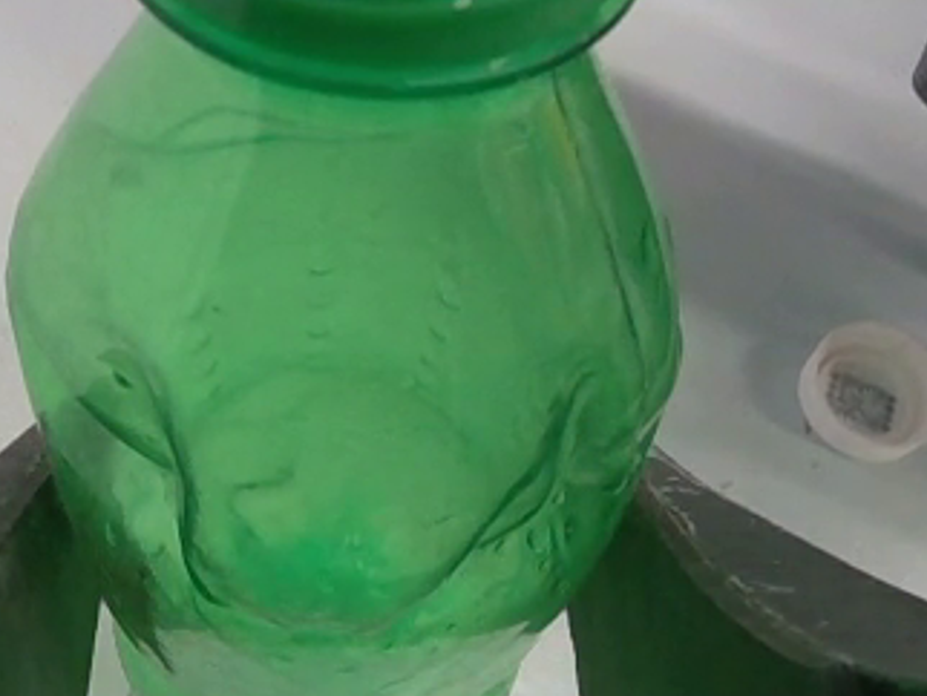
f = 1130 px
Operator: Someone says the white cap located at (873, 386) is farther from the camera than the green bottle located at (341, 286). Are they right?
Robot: Yes.
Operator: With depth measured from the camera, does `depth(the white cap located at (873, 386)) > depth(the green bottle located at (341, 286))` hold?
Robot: Yes.
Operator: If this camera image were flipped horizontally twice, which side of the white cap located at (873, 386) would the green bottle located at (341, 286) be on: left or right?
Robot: Left.
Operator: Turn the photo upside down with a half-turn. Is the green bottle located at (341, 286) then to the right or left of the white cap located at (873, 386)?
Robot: Right.
